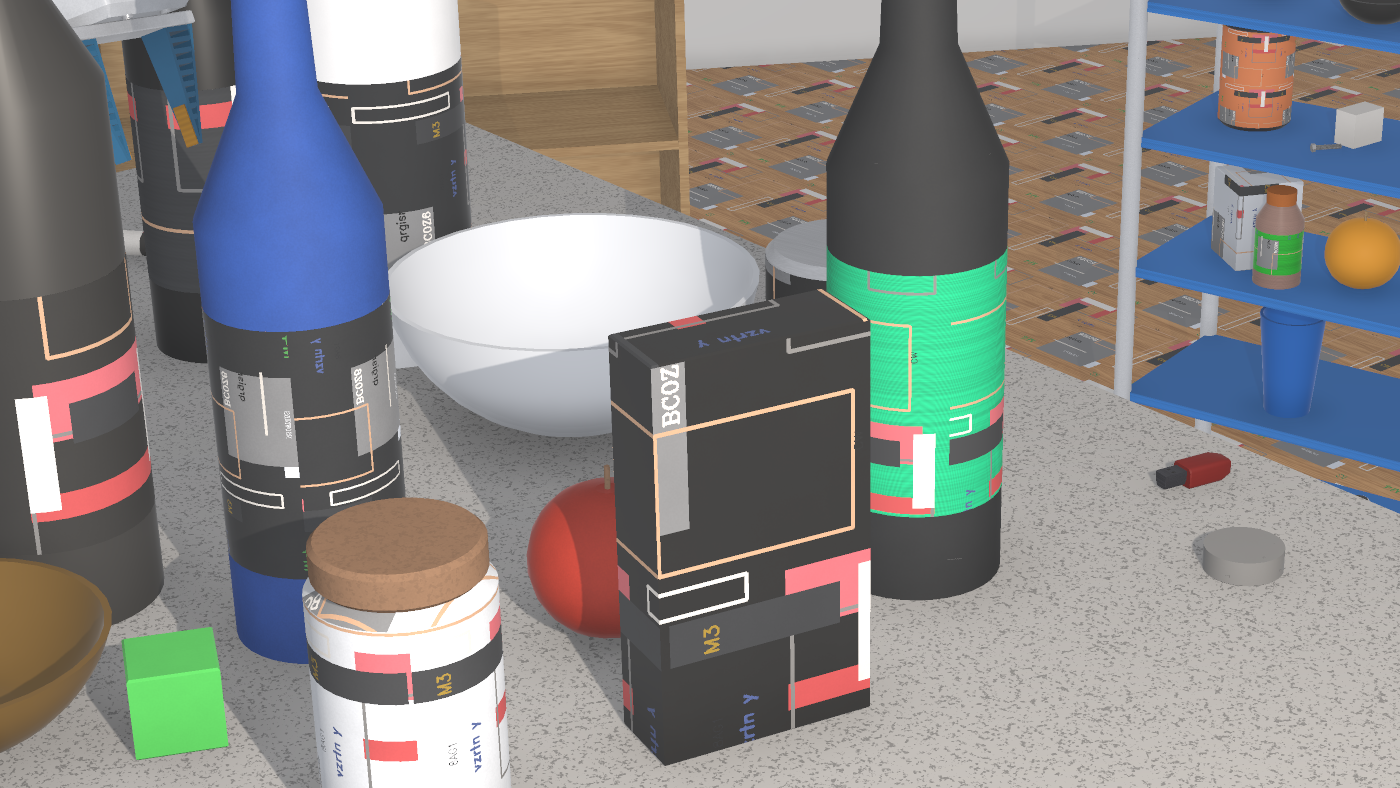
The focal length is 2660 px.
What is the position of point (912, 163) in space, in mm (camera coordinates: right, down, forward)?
(86, -93, 1073)

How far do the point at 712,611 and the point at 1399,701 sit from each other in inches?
11.06

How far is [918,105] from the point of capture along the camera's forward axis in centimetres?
107.3

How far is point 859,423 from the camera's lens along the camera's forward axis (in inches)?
39.91

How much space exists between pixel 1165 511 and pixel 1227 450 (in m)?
0.07

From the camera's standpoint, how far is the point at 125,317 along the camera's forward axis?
1117 millimetres

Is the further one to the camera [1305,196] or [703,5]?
[703,5]

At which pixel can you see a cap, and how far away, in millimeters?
(1243, 556), 1154 millimeters

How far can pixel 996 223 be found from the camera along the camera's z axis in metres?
1.09

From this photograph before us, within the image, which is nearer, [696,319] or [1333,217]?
[696,319]

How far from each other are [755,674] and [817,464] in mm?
88

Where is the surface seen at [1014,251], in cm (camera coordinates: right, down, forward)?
(42.9, -19.4, 363.2)

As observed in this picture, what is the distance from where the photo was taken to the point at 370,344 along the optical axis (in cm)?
107.0

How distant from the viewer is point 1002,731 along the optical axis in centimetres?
104.8

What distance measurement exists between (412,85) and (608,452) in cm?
21.4

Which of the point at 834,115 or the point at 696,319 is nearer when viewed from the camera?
the point at 696,319

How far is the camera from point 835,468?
101.6 centimetres

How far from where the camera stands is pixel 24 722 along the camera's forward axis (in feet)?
3.34

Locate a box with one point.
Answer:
[742, 521]
